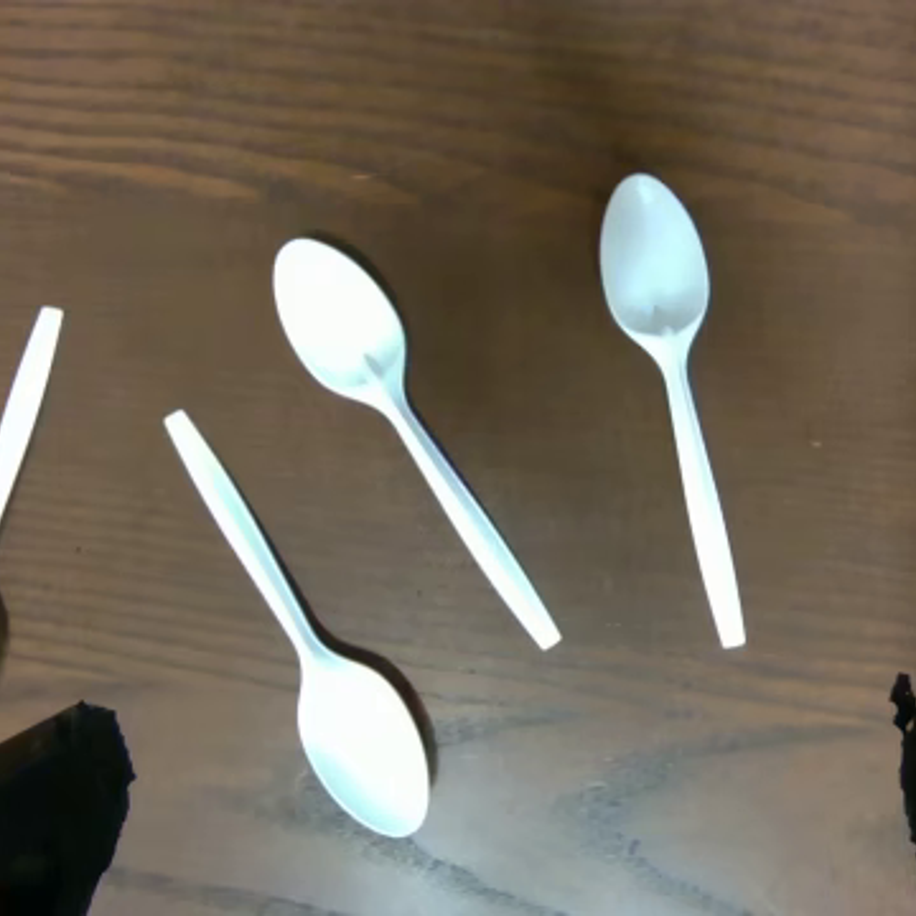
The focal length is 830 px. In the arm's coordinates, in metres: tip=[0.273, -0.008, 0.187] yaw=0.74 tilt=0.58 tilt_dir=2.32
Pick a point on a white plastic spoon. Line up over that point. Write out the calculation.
White plastic spoon: at (655, 265)
Spot straight below the gripper: (507, 623)
Gap right in the picture ~ 0.052 m
Gap up in the picture ~ 0.126 m
Picture right, in the arm's axes = (cos(yaw), sin(yaw)) = (cos(0.74), sin(0.74)) = (0.738, 0.674)
Picture up, in the arm's axes = (-sin(yaw), cos(yaw)) = (-0.674, 0.738)
Move = gap right * picture right + gap up * picture up = 0.052 * (0.738, 0.674) + 0.126 * (-0.674, 0.738) = (-0.047, 0.128) m
New position = tip + move = (0.273, -0.008) + (-0.047, 0.128) = (0.226, 0.120) m
Distance to move = sqrt((-0.047)**2 + 0.128**2) = 0.136 m
Lined up before moving (within 0.02 m)? 0.136 >= 0.02, so no
